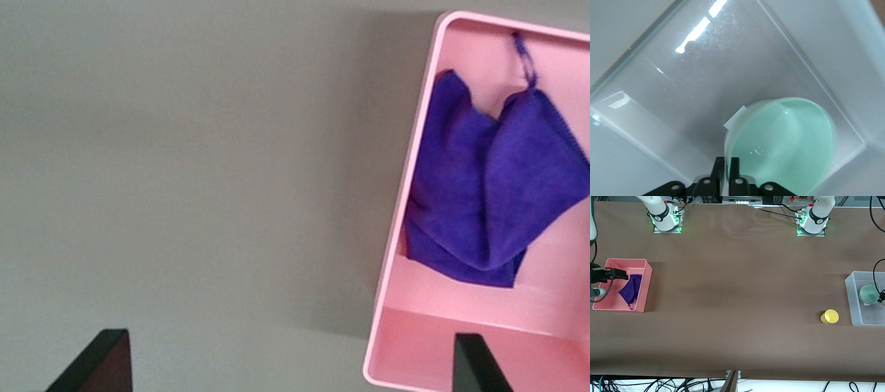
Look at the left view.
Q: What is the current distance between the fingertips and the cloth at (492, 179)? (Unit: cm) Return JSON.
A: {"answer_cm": 35}
